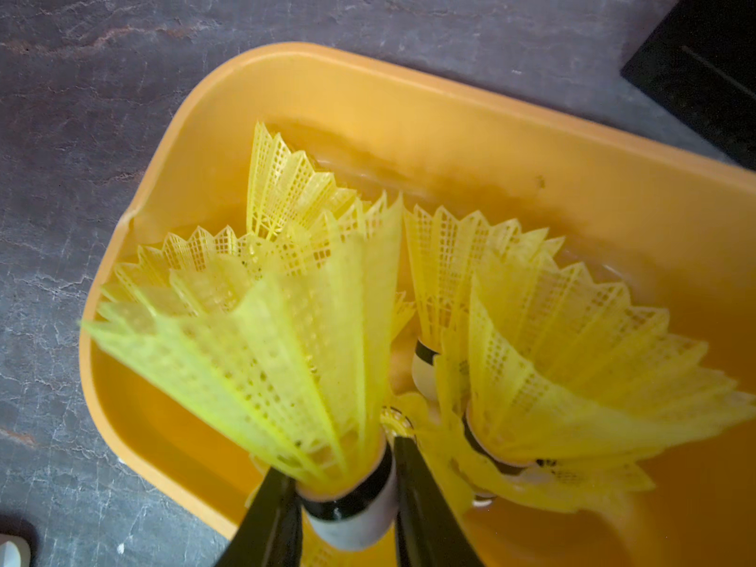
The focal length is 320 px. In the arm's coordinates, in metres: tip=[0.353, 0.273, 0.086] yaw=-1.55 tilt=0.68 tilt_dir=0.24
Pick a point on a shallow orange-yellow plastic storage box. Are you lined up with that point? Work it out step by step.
Shallow orange-yellow plastic storage box: at (670, 219)
Spot straight below the gripper: (373, 411)
Error right in the image ≈ 0.114 m
Error up in the image ≈ 0.074 m
Image right, in the arm's axes = (cos(yaw), sin(yaw)) = (cos(-1.55), sin(-1.55)) = (0.021, -1.000)
Image up, in the arm's axes = (-sin(yaw), cos(yaw)) = (1.000, 0.021)
Move = error right · image right + error up · image up = 0.114 · (0.021, -1.000) + 0.074 · (1.000, 0.021) = (0.076, -0.112) m
Target = tip + move = (0.353, 0.273) + (0.076, -0.112) = (0.429, 0.161) m
Length of the move = √(0.076² + (-0.112)²) = 0.135 m
Lined up (within 0.02 m)? 0.135 ≥ 0.02, so no
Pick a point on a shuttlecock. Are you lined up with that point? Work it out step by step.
Shuttlecock: at (446, 243)
Spot straight below the gripper: (373, 411)
Error right in the image ≈ 0.033 m
Error up in the image ≈ 0.067 m
Image right, in the arm's axes = (cos(yaw), sin(yaw)) = (cos(-1.55), sin(-1.55)) = (0.021, -1.000)
Image up, in the arm's axes = (-sin(yaw), cos(yaw)) = (1.000, 0.021)
Move = error right · image right + error up · image up = 0.033 · (0.021, -1.000) + 0.067 · (1.000, 0.021) = (0.068, -0.032) m
Target = tip + move = (0.353, 0.273) + (0.068, -0.032) = (0.421, 0.241) m
Length of the move = √(0.068² + (-0.032)²) = 0.075 m
Lined up (within 0.02 m)? 0.075 ≥ 0.02, so no
